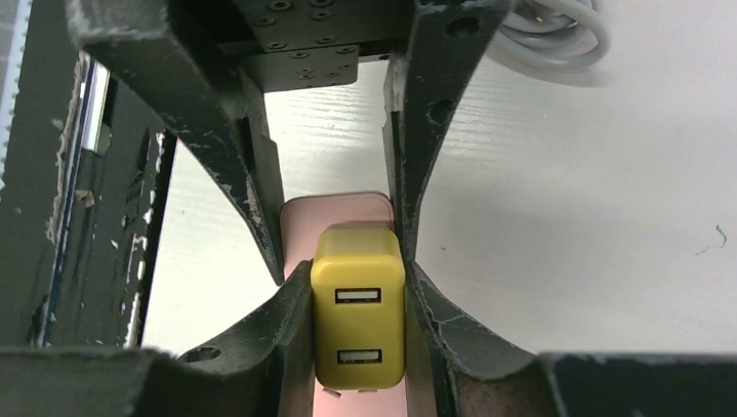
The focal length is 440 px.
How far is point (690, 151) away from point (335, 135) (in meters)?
0.186

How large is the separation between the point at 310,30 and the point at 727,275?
0.757 feet

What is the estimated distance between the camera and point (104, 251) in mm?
277

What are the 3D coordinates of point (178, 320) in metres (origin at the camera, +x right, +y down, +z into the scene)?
(-0.115, 0.068, 0.266)

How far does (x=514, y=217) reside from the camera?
237mm

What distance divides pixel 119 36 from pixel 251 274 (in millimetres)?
188

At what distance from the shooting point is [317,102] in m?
0.262

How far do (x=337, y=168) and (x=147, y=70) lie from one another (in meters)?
0.161

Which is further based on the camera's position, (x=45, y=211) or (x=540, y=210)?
(x=45, y=211)

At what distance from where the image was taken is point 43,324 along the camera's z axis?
276 mm

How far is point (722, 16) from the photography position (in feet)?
0.749

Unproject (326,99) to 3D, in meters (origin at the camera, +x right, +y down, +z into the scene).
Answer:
(-0.025, -0.064, 0.261)

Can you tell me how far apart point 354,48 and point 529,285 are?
6.18 inches

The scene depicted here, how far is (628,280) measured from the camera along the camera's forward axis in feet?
0.739

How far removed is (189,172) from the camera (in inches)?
10.73

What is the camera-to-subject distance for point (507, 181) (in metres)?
0.240

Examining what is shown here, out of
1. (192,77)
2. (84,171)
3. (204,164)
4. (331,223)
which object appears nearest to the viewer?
(192,77)

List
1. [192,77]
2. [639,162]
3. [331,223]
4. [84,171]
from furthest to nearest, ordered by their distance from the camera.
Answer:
1. [84,171]
2. [639,162]
3. [331,223]
4. [192,77]

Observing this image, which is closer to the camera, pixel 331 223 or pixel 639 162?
pixel 331 223

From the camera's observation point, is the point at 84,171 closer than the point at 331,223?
No

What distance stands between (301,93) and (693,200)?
217 mm

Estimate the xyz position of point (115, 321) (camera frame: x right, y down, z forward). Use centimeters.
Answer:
(-15.8, 7.0, 27.2)

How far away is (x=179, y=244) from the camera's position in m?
0.270
